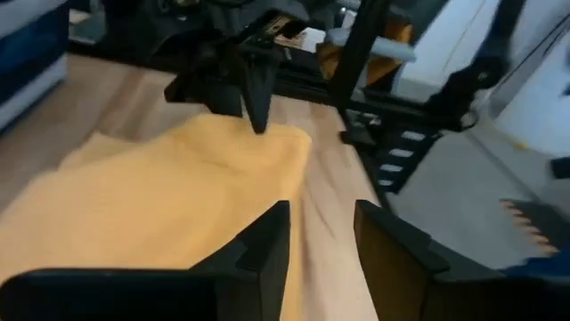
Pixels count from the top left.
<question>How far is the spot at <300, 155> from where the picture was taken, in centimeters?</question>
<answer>32.3 cm</answer>
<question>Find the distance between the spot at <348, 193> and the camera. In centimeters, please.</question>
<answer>36.2 cm</answer>
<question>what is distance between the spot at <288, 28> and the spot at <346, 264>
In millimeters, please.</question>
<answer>226 mm</answer>
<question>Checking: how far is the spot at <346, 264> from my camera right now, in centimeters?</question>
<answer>27.6 cm</answer>
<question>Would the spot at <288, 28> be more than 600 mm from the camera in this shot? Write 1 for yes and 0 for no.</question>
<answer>0</answer>
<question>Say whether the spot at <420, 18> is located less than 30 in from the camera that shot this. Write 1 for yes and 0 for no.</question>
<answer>0</answer>
